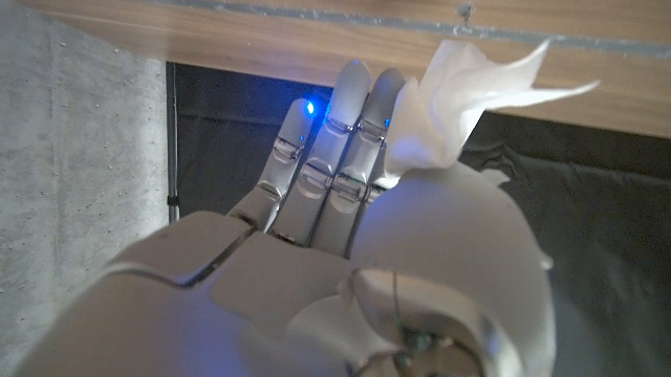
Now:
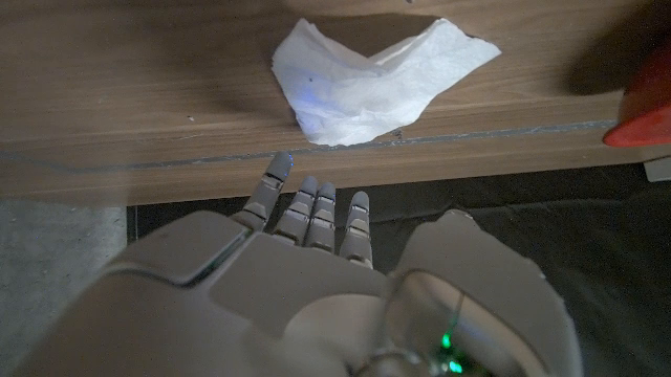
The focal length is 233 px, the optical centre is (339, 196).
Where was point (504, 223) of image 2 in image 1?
[558, 182]
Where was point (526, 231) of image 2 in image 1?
[580, 198]
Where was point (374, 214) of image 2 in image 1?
hidden
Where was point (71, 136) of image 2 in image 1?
out of view
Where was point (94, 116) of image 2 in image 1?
out of view
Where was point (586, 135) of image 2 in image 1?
out of view
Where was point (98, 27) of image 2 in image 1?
out of view
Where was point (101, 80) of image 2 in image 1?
out of view
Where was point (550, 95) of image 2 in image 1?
out of view
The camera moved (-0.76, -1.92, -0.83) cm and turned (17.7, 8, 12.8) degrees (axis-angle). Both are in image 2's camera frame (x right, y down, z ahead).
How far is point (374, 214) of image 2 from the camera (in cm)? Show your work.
In image 1: hidden, so can't triangulate
Estimated depth ≈ 53.6 cm
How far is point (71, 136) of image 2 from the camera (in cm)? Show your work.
In image 1: out of view, so can't triangulate
Estimated depth ≈ 21.7 cm
